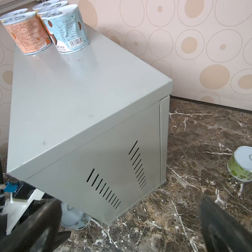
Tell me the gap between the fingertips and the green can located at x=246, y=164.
roughly 43.1 cm

